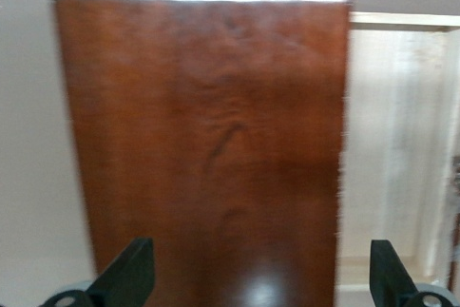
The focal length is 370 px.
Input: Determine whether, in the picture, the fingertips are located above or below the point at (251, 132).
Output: below
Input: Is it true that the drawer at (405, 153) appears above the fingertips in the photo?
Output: yes
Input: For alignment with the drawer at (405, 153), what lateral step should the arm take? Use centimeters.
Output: right 15.6 centimeters
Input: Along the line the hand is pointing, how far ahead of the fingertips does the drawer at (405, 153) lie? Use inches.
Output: 11.1 inches
